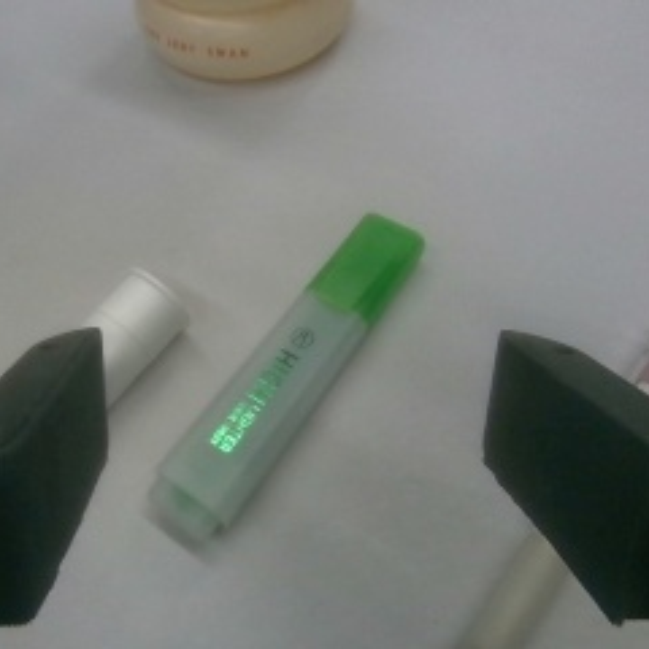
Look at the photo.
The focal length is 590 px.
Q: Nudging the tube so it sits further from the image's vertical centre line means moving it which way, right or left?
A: left
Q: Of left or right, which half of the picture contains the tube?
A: left
